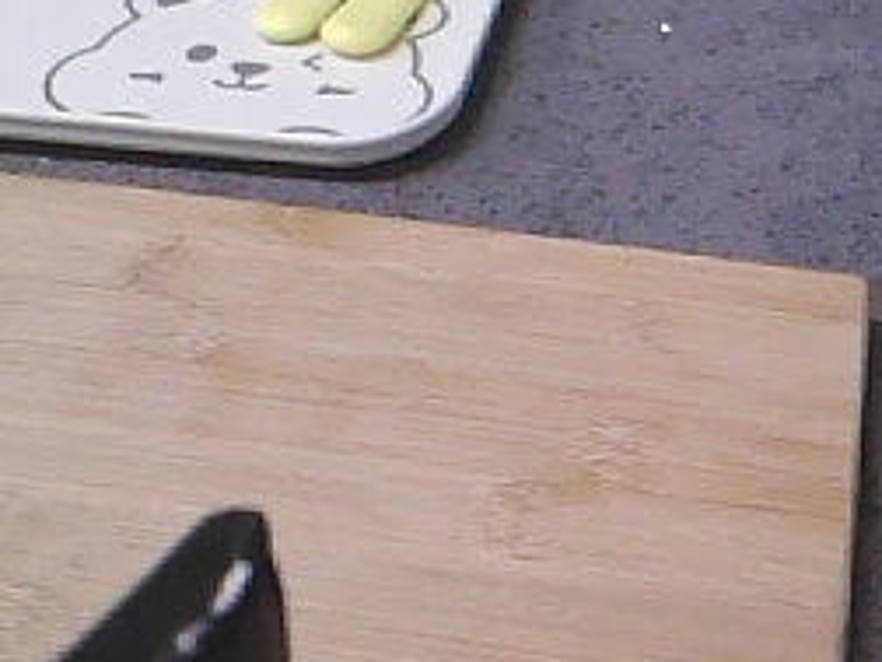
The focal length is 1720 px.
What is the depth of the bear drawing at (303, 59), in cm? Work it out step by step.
True span ≈ 10.1 cm
Opposite edges: (100, 39), (420, 71)
Apparent span = √((420 - 100)² + (71 - 39)²) = 322 px
Distance = focal length · true span / apparent span = 1720 · 10.1 / 322 = 54.0 cm
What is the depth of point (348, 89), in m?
0.52
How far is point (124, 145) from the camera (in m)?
0.49
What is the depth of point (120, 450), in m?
0.37
